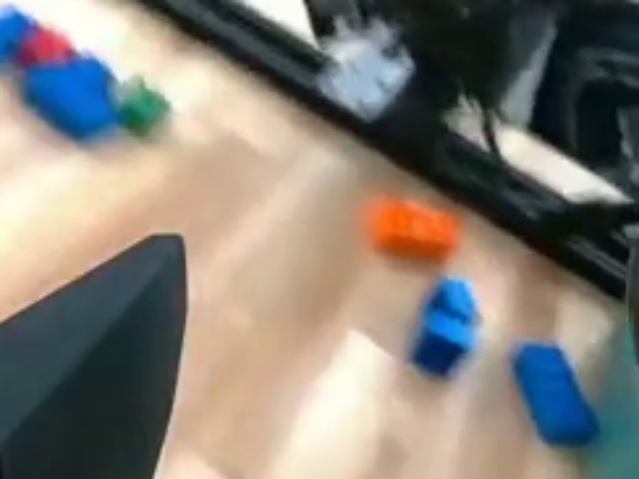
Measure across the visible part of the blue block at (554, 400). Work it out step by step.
Physical size ≈ 7.0 cm
Opposite edges: (526, 343), (576, 444)
Size in pixels = √((576 - 526)² + (444 - 343)²) = 113 px
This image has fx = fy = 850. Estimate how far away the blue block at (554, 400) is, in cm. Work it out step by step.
Depth = focal length · physical size / size in pixels = 850 · 7.0 / 113 = 52.7 cm
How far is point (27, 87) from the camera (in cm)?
57.3
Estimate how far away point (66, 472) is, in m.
0.07
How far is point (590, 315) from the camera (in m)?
0.66
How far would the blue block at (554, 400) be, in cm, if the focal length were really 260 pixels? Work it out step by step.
Depth = focal length · physical size / size in pixels = 260 · 7.0 / 113 = 16.1 cm
